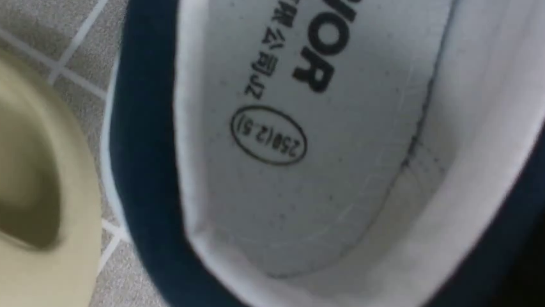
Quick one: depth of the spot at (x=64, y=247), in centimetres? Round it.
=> Around 18cm.
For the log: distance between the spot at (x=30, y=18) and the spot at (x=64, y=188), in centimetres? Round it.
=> Around 7cm.
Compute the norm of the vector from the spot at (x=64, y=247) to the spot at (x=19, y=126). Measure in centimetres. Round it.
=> Around 4cm.
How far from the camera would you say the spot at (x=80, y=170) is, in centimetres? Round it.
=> Around 19cm.
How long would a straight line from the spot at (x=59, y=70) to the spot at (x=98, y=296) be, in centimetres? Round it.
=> Around 9cm.
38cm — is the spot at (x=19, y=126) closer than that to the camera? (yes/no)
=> Yes.
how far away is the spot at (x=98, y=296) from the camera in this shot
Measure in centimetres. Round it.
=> Around 21cm.
